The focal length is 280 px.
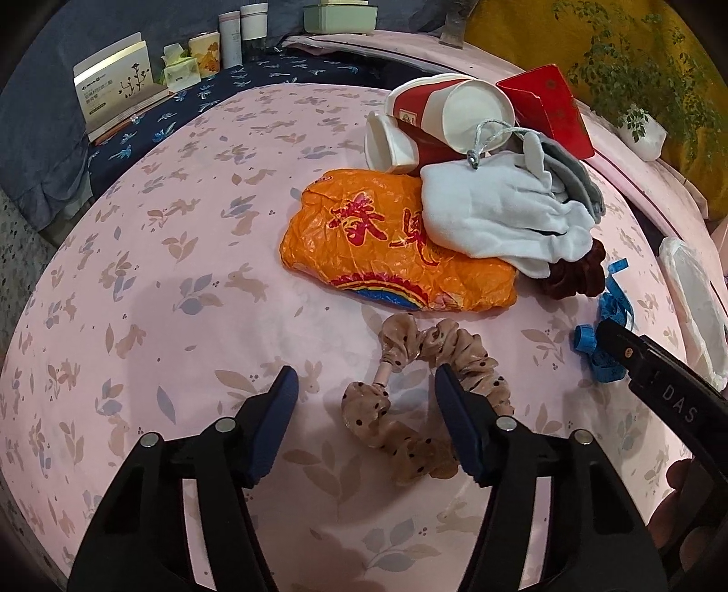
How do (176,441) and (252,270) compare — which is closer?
(176,441)

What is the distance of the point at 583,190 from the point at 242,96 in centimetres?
46.7

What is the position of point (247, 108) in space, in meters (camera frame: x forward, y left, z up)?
(0.298, 0.161, 0.258)

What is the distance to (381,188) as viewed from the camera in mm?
154

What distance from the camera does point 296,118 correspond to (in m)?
0.267

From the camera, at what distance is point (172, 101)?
15.13 inches

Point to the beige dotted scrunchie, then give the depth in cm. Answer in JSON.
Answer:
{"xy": [423, 391], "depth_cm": 12.3}

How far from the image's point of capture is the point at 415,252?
0.139 metres

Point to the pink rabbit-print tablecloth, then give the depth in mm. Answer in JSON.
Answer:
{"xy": [136, 318], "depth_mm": 127}

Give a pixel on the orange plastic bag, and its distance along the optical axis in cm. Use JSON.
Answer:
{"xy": [386, 246], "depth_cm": 13.9}

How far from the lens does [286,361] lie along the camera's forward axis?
0.125 meters

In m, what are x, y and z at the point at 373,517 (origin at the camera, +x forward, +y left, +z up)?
(0.090, -0.004, -0.093)

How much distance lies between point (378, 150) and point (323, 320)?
13.0 cm

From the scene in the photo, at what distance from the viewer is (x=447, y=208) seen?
0.437ft

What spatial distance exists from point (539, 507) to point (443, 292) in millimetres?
127

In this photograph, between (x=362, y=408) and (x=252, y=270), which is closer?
(x=362, y=408)

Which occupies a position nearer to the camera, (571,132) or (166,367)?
(166,367)

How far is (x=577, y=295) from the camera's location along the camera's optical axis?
16.0 cm

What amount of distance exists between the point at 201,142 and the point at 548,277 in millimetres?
350

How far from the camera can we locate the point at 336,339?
0.134 m
